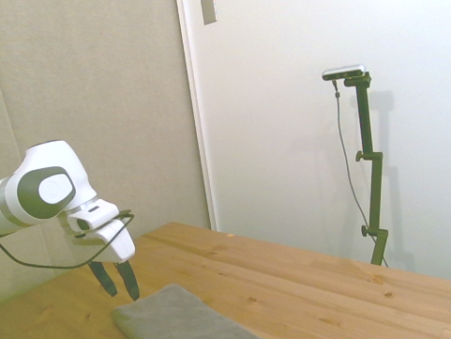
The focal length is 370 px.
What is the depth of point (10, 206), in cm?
58.0
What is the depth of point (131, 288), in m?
0.73
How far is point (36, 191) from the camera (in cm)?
58.4
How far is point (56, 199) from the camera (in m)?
0.61
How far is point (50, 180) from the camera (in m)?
0.61
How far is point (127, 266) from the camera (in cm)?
71.6
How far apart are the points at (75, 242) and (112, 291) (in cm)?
13.1
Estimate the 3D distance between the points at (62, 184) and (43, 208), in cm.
5.3
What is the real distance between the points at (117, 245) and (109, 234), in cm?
2.5
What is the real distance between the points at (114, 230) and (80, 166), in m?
0.14
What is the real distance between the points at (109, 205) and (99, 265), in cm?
16.2
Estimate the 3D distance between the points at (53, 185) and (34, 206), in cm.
4.7
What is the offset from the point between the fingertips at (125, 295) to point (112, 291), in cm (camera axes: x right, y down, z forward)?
-3.4, -0.1, 2.3
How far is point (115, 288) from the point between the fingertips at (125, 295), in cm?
4.2
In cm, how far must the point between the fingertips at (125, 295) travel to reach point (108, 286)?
4.6
